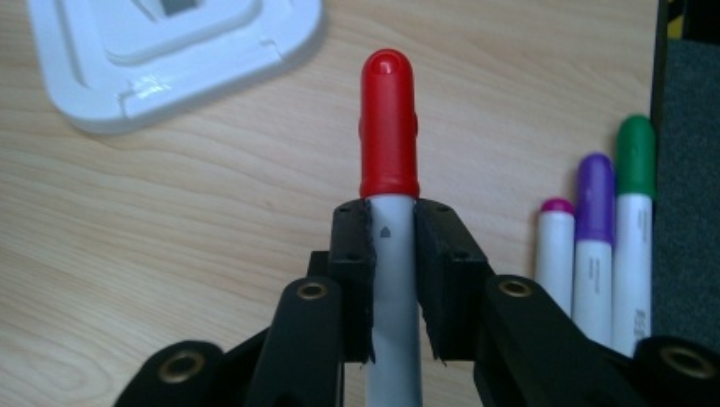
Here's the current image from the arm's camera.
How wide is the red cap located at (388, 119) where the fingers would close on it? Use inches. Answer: 0.7 in
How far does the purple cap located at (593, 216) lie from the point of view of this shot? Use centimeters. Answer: 16.8 cm
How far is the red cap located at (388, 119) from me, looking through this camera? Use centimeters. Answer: 11.1 cm
